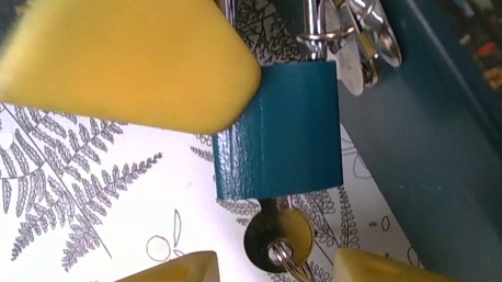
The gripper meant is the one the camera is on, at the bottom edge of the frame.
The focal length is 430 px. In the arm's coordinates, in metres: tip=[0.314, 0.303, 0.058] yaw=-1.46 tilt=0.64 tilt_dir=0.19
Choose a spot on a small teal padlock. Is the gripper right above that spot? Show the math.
Small teal padlock: pixel (280, 136)
Where the gripper would land: (277, 264)
Gap right in the picture: about 0.002 m
Gap up in the picture: about 0.028 m
Picture right, in the arm's axes = (cos(yaw), sin(yaw)) = (cos(-1.46), sin(-1.46)) = (0.111, -0.994)
Picture up, in the arm's axes = (-sin(yaw), cos(yaw)) = (0.994, 0.111)
Move = gap right * picture right + gap up * picture up = 0.002 * (0.111, -0.994) + 0.028 * (0.994, 0.111) = (0.028, 0.001) m
Goal = tip + move = (0.314, 0.303) + (0.028, 0.001) = (0.342, 0.304) m
Length of the move = sqrt(0.028^2 + 0.001^2) = 0.028 m
Lined up (within 0.02 m)? 0.028 >= 0.02, so no
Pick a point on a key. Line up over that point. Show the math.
Key: pixel (277, 237)
Where the gripper would land: (277, 264)
Gap right in the picture: about 0.001 m
Gap up in the picture: about 0.006 m
Picture right, in the arm's axes = (cos(yaw), sin(yaw)) = (cos(-1.46), sin(-1.46)) = (0.111, -0.994)
Picture up, in the arm's axes = (-sin(yaw), cos(yaw)) = (0.994, 0.111)
Move = gap right * picture right + gap up * picture up = 0.001 * (0.111, -0.994) + 0.006 * (0.994, 0.111) = (0.006, 0.000) m
Goal = tip + move = (0.314, 0.303) + (0.006, 0.000) = (0.320, 0.303) m
Length of the move = sqrt(0.006^2 + 0.000^2) = 0.006 m
Lined up to begin with (within 0.02 m)? 0.006 < 0.02, so yes
